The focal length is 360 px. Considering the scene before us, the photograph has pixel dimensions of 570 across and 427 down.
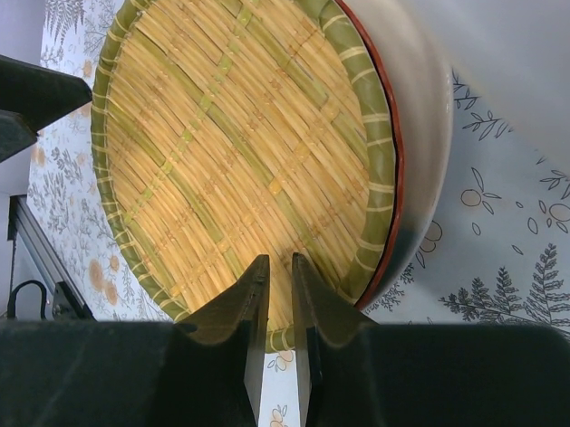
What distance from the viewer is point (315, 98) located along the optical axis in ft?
0.418

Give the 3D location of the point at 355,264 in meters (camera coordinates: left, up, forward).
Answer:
(-0.024, -0.018, 0.123)

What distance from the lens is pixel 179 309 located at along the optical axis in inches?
7.65

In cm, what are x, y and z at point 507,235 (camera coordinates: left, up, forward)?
(-9.8, -1.0, 15.6)

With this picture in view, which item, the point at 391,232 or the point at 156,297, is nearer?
the point at 391,232

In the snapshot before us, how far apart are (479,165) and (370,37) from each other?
8.5 cm

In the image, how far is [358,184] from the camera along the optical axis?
121 mm

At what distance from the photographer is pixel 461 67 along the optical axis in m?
0.162

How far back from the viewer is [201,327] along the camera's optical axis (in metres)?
0.075

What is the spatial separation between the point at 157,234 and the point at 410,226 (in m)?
0.141

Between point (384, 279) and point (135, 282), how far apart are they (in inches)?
12.25

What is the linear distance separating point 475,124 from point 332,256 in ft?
0.304

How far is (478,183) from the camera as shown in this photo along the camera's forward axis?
0.162 meters

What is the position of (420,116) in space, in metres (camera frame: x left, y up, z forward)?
(-0.045, 0.032, 0.117)

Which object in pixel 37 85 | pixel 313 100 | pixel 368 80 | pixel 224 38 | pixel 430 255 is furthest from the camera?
pixel 37 85

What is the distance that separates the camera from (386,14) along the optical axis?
0.116m

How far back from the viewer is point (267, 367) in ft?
0.844

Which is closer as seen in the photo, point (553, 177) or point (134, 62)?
point (553, 177)

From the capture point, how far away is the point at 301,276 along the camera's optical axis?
0.115 metres

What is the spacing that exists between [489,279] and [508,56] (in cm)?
9.8

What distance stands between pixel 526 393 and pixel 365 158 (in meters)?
0.093

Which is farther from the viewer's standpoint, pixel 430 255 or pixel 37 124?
pixel 37 124

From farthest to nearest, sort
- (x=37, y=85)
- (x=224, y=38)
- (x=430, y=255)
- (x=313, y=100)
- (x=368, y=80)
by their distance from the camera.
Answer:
(x=37, y=85)
(x=430, y=255)
(x=224, y=38)
(x=313, y=100)
(x=368, y=80)
